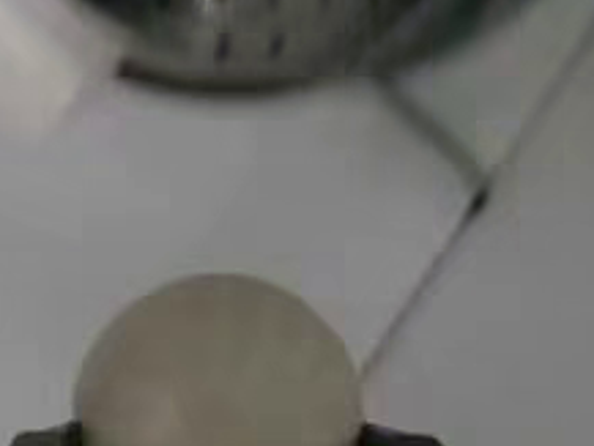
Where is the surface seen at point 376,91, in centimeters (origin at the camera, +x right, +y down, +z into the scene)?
(4.8, -8.4, 59.0)

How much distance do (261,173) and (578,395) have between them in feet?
0.973

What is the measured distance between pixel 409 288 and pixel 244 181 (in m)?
0.141

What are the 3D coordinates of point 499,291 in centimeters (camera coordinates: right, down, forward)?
(13.7, 4.8, 64.3)

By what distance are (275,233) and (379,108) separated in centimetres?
10.8

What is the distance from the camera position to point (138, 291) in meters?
0.528

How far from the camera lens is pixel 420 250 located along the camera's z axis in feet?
2.024

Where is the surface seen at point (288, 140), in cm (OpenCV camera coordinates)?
(-0.7, -5.1, 56.5)

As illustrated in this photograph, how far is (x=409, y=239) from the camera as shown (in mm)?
612

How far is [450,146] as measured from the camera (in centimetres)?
61.9

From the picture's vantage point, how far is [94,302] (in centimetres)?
51.8

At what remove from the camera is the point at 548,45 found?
648 mm

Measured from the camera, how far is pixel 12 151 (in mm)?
488

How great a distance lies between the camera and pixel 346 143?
1.915 ft

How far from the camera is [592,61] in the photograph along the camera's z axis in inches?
26.21

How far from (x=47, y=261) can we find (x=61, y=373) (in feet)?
0.221
